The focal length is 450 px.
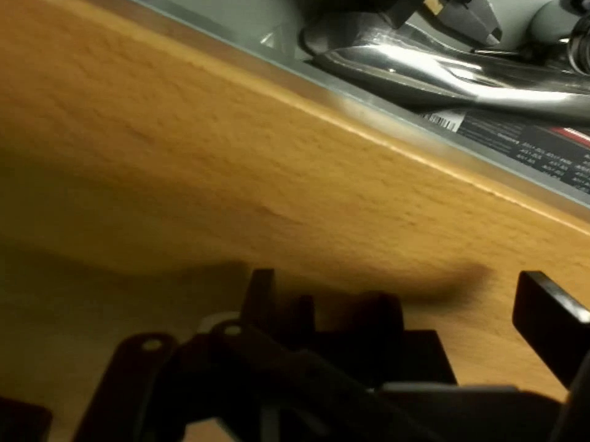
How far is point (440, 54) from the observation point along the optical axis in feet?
0.86

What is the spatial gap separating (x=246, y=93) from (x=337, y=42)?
0.458 ft

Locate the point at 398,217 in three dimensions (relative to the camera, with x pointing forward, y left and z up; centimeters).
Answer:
(15.9, -3.7, 0.1)

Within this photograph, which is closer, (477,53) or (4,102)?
(4,102)

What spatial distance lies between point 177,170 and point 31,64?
5.0cm

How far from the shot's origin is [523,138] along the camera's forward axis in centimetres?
26.8

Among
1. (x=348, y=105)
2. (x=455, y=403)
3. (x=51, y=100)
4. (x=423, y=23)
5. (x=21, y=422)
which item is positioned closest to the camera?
(x=455, y=403)

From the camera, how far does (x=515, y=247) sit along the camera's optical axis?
165 millimetres

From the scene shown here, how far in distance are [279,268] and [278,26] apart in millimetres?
165

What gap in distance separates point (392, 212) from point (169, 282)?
8.7 cm

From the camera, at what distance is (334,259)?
6.59 inches

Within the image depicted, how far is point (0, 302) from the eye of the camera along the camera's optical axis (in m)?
0.18

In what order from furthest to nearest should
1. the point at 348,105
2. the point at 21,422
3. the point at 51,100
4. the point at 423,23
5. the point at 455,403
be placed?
the point at 423,23 → the point at 21,422 → the point at 348,105 → the point at 51,100 → the point at 455,403

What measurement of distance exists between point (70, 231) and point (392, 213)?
0.11 meters

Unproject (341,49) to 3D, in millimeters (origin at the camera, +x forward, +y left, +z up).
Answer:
(235, -24, 90)

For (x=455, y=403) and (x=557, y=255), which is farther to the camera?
(x=557, y=255)

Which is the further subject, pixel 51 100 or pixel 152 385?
pixel 51 100

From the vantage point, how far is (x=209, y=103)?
14.0 centimetres

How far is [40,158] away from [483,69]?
24.0cm

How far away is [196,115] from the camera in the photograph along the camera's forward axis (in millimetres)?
142

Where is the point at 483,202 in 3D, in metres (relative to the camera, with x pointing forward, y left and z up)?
(0.156, -0.066, 0.006)

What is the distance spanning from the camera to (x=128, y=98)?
139 millimetres

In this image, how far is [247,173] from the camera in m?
0.15
